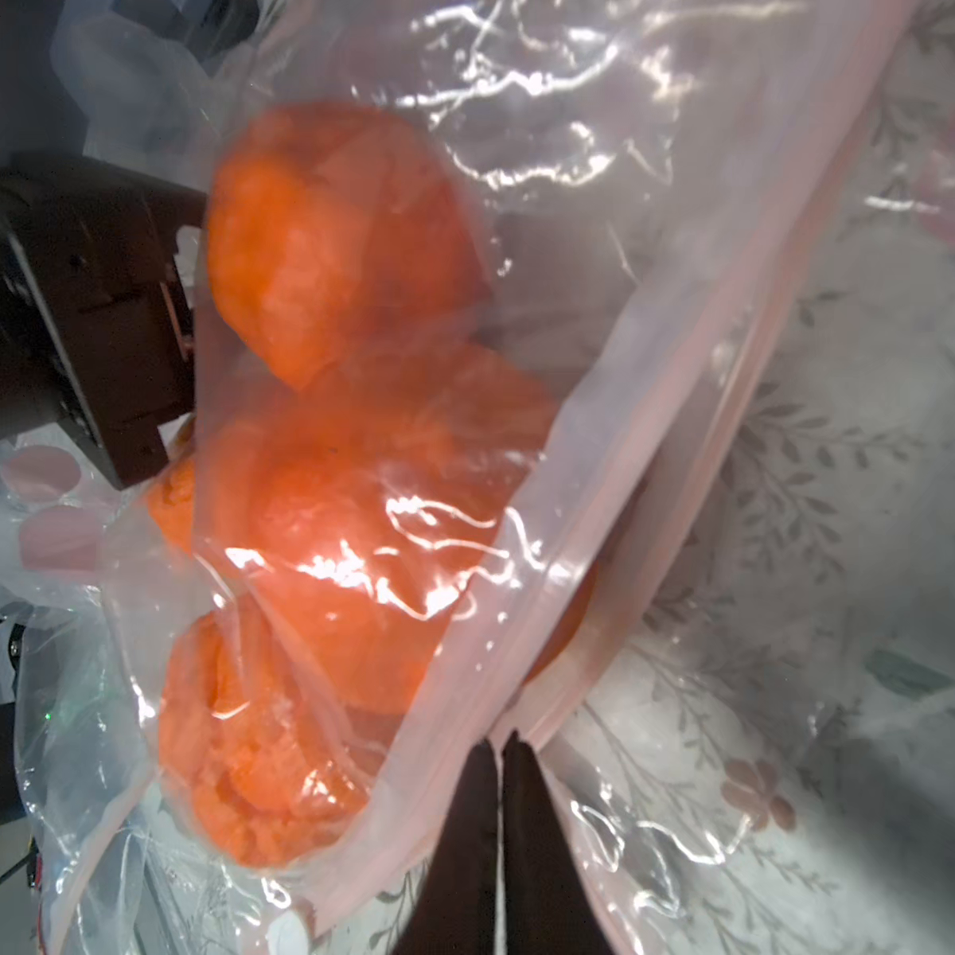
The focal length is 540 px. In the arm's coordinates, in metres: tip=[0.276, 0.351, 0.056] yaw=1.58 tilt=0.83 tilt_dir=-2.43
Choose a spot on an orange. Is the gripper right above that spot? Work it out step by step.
Orange: pixel (340, 247)
Going straight down, the gripper lands at: (614, 712)
Error right in the image ≈ -0.029 m
Error up in the image ≈ 0.093 m
Image right, in the arm's axes = (cos(yaw), sin(yaw)) = (cos(1.58), sin(1.58)) = (-0.009, 1.000)
Image up, in the arm's axes = (-sin(yaw), cos(yaw)) = (-1.000, -0.009)
Move = error right × image right + error up × image up = -0.029 × (-0.009, 1.000) + 0.093 × (-1.000, -0.009) = (-0.093, -0.030) m
New position = tip + move = (0.276, 0.351) + (-0.093, -0.030) = (0.183, 0.321) m
Length of the move = √((-0.093)² + (-0.030)²) = 0.098 m
Lined up (within 0.02 m)? 0.098 ≥ 0.02, so no
